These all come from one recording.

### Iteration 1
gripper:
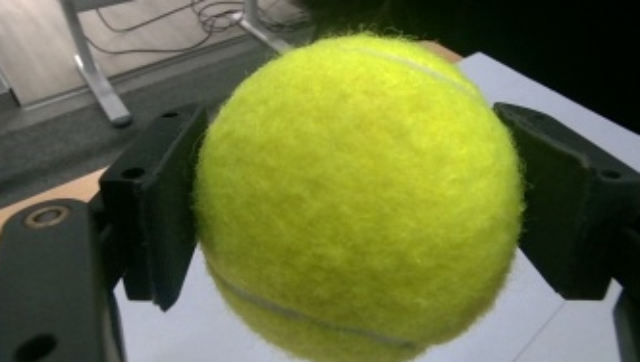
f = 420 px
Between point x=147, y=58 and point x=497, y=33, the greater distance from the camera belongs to point x=147, y=58.
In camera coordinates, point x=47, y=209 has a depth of 7.5 cm.
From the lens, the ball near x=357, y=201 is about 7.4 cm away.

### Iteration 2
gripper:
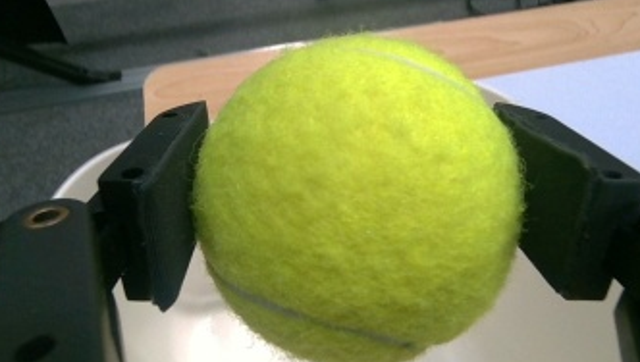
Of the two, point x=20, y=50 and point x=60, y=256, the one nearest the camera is point x=60, y=256.
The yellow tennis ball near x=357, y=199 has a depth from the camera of 7.2 cm.

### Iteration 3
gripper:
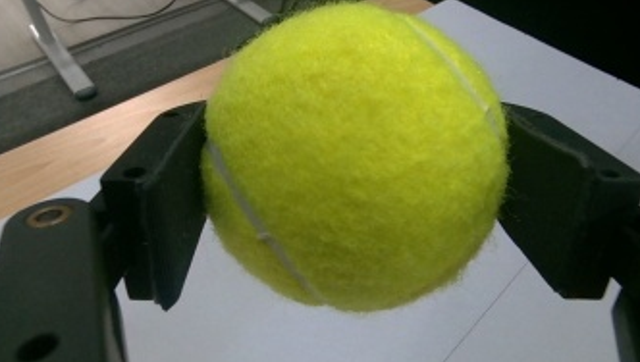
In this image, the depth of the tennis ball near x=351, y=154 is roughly 8.0 cm.
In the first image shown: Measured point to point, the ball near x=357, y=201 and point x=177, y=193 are 3.9 cm apart.
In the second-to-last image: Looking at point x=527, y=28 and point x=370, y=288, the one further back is point x=527, y=28.
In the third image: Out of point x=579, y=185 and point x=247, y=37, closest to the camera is point x=579, y=185.
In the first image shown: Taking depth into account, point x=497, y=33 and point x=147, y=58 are 144.2 cm apart.
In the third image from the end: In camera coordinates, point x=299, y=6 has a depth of 232.8 cm.
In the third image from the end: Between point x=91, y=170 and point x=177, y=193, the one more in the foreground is point x=177, y=193.
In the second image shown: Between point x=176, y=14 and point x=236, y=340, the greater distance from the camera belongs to point x=176, y=14.
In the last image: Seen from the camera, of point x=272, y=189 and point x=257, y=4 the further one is point x=257, y=4.
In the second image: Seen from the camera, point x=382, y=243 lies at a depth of 7.3 cm.
